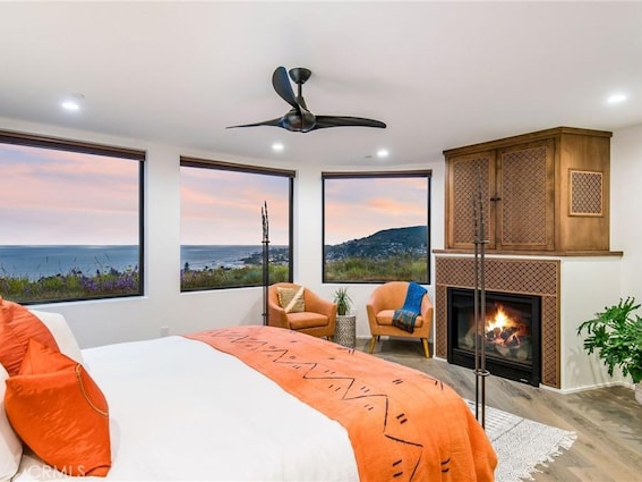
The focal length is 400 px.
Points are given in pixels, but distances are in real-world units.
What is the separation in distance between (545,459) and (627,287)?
2.29 metres

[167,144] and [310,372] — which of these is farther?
[167,144]

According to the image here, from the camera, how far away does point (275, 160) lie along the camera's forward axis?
5.37 meters

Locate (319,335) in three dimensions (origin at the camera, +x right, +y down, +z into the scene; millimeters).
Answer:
(-16, 1139, 4829)

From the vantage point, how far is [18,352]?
1.41m

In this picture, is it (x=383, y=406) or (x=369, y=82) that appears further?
(x=369, y=82)

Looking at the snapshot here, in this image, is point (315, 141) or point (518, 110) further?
point (315, 141)

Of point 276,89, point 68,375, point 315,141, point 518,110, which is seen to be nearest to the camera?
point 68,375

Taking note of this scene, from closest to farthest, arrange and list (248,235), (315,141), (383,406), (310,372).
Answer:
(383,406)
(310,372)
(315,141)
(248,235)

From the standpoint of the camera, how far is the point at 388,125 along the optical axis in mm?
3757

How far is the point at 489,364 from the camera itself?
4.29 meters

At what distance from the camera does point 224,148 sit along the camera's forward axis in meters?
4.66

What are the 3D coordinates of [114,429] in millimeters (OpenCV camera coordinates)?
(-773, 705, 1474)

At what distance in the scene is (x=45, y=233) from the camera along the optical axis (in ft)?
13.0

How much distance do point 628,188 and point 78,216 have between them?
18.2ft

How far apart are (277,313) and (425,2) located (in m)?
3.60

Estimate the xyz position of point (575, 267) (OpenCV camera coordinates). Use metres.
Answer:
(2.39, 0.24, 3.80)

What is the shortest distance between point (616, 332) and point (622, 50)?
85.8 inches

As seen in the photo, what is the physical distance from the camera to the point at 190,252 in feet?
16.3

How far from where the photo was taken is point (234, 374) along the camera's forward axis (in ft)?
6.77

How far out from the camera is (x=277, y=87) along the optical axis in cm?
239

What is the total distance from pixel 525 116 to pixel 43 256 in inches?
188

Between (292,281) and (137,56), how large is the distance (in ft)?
12.3
